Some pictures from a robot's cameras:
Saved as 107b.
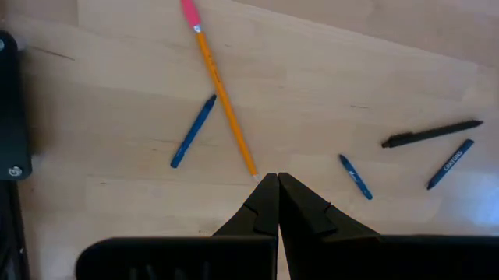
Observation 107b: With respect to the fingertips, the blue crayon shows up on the right side of the frame.
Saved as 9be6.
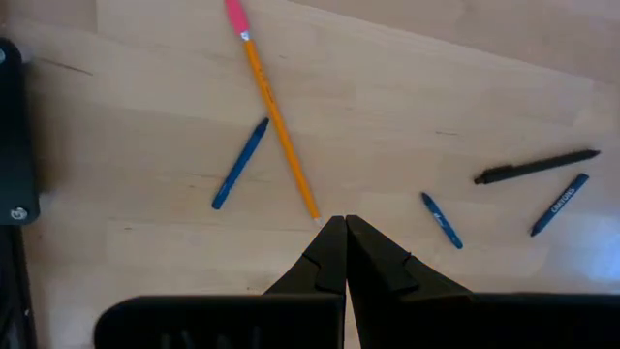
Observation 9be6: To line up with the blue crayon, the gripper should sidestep right.
